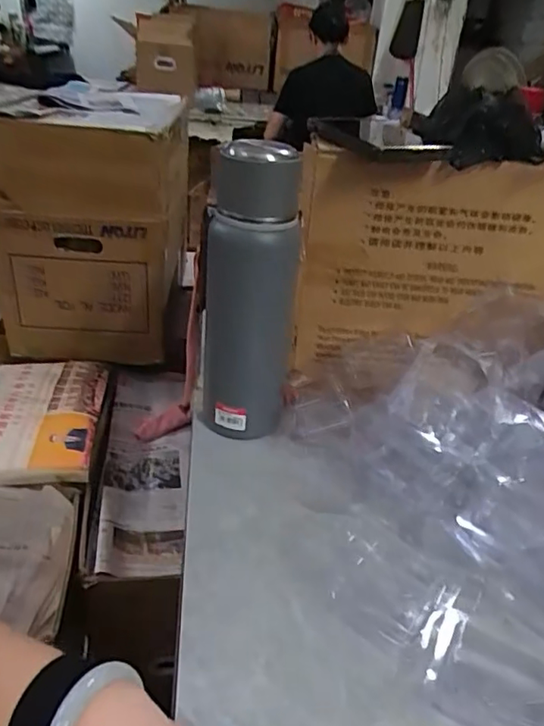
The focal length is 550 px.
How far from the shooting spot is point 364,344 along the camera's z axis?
0.602 meters

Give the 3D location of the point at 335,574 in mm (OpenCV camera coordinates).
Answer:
(49, 163, 428)

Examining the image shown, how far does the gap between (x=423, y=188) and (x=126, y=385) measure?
92.3 cm

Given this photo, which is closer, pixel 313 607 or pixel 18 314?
pixel 313 607

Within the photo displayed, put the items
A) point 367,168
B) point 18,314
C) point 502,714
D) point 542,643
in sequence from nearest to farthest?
point 502,714 → point 542,643 → point 367,168 → point 18,314

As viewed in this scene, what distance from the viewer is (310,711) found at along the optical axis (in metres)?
0.340

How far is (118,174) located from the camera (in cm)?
97.8

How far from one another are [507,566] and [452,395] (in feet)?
0.480

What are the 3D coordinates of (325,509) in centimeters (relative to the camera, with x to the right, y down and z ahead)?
(4.7, 12.9, 48.6)

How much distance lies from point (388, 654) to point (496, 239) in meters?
0.384

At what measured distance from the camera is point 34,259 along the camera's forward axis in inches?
42.89

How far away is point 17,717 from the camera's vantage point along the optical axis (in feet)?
0.876

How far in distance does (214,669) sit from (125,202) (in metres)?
0.849

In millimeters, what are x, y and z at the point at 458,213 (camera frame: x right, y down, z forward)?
(177, -142, 524)

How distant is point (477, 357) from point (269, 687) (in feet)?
1.064

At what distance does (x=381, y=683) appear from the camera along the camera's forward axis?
0.360 metres

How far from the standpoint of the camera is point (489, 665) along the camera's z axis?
1.230ft

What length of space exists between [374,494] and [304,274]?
231 mm

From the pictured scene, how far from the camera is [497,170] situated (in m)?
0.497

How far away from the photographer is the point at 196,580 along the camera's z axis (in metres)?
0.411

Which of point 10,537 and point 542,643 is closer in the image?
point 542,643

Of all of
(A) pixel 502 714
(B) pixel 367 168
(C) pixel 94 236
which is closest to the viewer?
(A) pixel 502 714

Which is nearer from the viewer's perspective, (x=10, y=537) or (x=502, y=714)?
(x=502, y=714)
